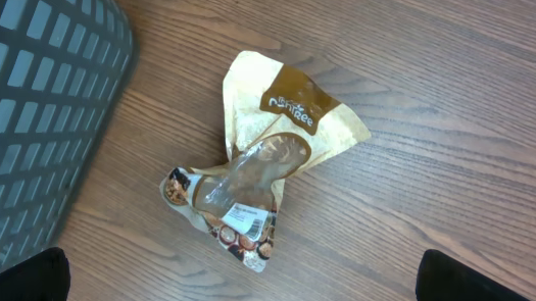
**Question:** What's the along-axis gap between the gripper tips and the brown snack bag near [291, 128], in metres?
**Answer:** roughly 0.233 metres

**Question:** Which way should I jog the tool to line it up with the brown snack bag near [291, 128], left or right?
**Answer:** right

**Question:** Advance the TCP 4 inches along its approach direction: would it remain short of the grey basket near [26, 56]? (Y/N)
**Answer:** Y

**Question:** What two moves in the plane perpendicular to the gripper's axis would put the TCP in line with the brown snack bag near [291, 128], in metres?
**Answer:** right: 0.051 metres, down: 0.051 metres

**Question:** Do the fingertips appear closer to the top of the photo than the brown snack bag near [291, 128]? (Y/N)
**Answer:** N

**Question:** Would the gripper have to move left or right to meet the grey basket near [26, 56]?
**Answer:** left

